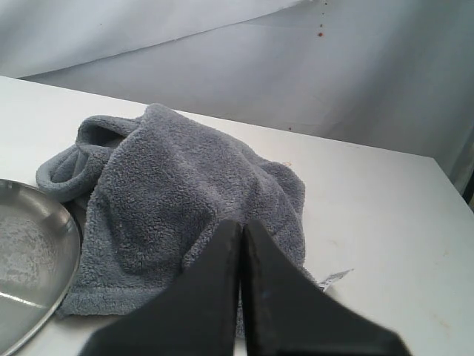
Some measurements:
Q: Depth of the towel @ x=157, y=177 from the viewer?
A: Approx. 31.5 cm.
Q: Find the left/right offset of the towel relative to the tips of the gripper.
A: 6.8 cm to the left.
Q: How much left-right adjustment before the fingers are lined up with the plate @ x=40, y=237?
A: 19.0 cm to the left.
Q: How much distance separates the camera from the plate?
A: Approx. 35.8 cm.
